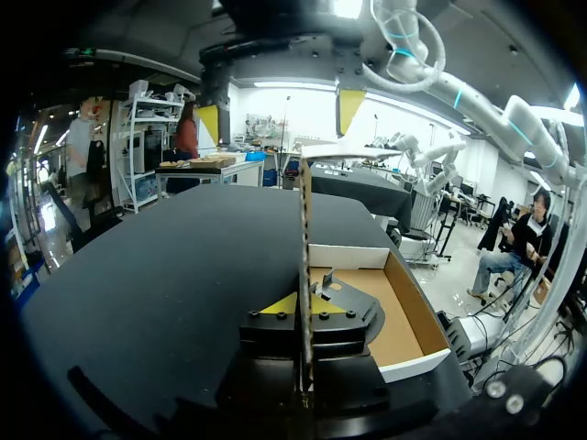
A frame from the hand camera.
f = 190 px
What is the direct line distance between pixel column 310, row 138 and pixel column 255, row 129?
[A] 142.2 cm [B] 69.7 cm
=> A
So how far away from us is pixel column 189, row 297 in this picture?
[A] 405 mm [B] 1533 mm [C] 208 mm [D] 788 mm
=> C
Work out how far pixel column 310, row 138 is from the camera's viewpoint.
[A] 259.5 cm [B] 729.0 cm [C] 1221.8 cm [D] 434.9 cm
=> D
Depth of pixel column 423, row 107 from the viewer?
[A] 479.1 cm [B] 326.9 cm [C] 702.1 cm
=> B
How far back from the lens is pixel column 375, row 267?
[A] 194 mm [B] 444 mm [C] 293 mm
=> C
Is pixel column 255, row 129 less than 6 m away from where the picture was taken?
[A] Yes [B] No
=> A
